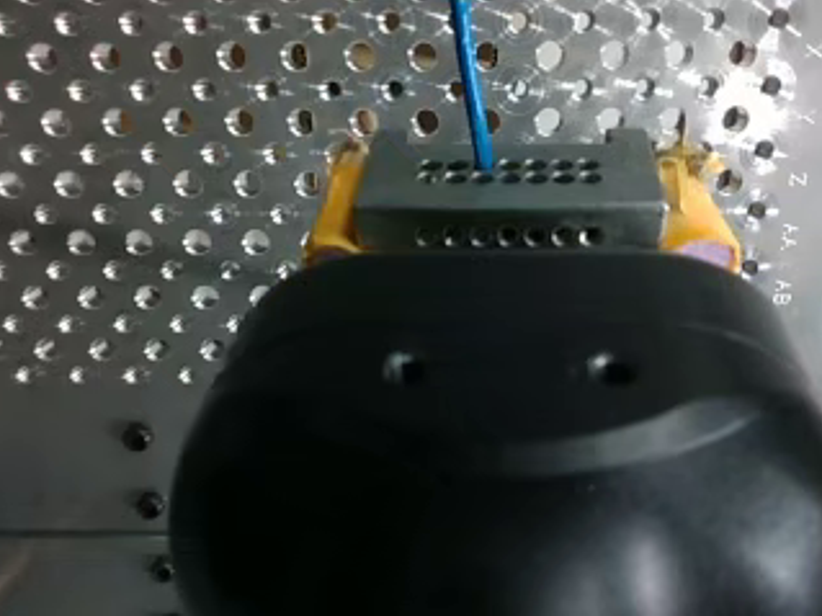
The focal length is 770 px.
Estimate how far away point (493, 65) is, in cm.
24.7
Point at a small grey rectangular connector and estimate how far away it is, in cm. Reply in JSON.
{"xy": [568, 194], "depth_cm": 11.9}
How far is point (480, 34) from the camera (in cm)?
24.3
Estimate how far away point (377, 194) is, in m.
0.120
